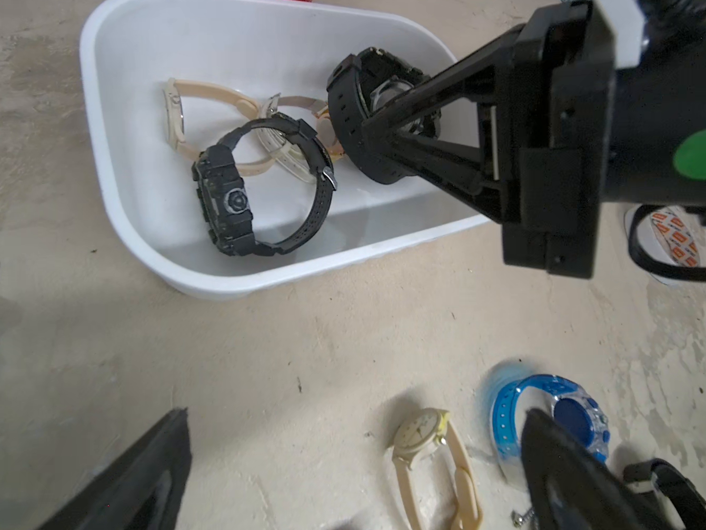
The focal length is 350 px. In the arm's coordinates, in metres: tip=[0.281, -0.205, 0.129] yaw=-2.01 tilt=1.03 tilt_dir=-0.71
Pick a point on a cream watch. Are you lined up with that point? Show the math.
Cream watch: at (425, 431)
Going straight down, the gripper lands at: (274, 428)
Offset right in the picture ≈ 0.079 m
Offset up in the picture ≈ -0.003 m
Picture right, in the arm's axes = (cos(yaw), sin(yaw)) = (cos(-2.01), sin(-2.01)) = (-0.425, -0.905)
Picture up, in the arm's axes = (-sin(yaw), cos(yaw)) = (0.905, -0.425)
Move = offset right · picture right + offset up · picture up = 0.079 · (-0.425, -0.905) + (-0.003) · (0.905, -0.425) = (-0.036, -0.070) m
Target = tip + move = (0.281, -0.205) + (-0.036, -0.070) = (0.245, -0.275) m
Distance to move = √((-0.036)² + (-0.070)²) = 0.079 m
Lined up (within 0.02 m)? 0.079 ≥ 0.02, so no
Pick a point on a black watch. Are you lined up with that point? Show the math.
Black watch: at (222, 194)
Going straight down, the gripper lands at: (274, 428)
Offset right in the picture ≈ -0.046 m
Offset up in the picture ≈ 0.093 m
Picture right, in the arm's axes = (cos(yaw), sin(yaw)) = (cos(-2.01), sin(-2.01)) = (-0.425, -0.905)
Picture up, in the arm's axes = (-sin(yaw), cos(yaw)) = (0.905, -0.425)
Move = offset right · picture right + offset up · picture up = -0.046 · (-0.425, -0.905) + 0.093 · (0.905, -0.425) = (0.104, 0.002) m
Target = tip + move = (0.281, -0.205) + (0.104, 0.002) = (0.385, -0.203) m
Distance to move = √(0.104² + 0.002²) = 0.104 m
Lined up (within 0.02 m)? 0.104 ≥ 0.02, so no
